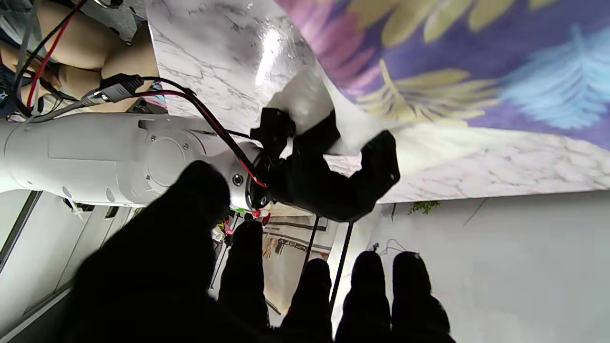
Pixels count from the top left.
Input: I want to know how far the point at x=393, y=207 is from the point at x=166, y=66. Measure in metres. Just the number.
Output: 0.806
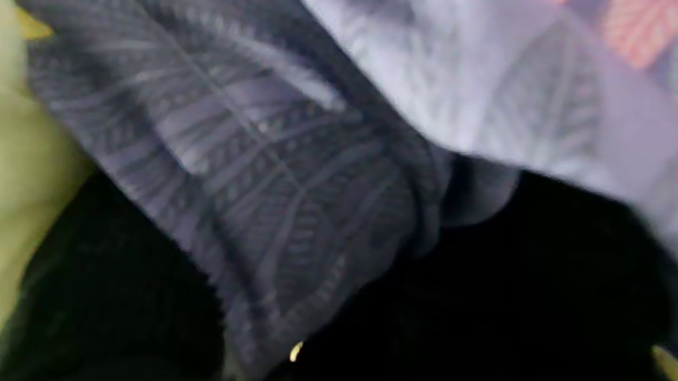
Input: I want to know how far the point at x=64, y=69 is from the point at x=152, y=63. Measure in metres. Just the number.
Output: 0.015
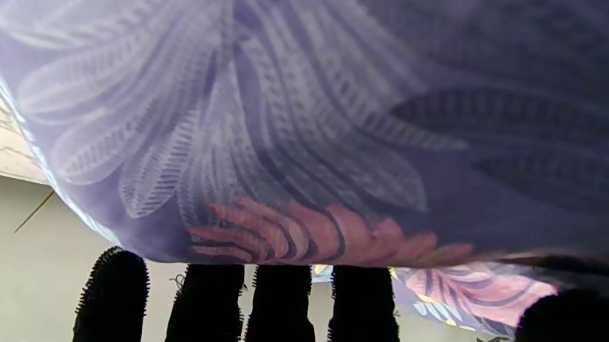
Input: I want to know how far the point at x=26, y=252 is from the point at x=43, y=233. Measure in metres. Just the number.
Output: 0.031
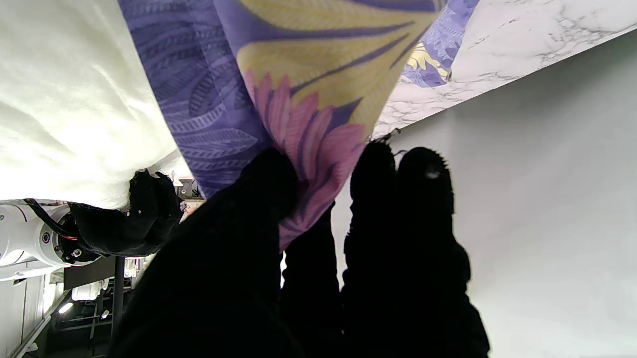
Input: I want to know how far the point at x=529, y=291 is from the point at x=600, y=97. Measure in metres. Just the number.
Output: 0.288
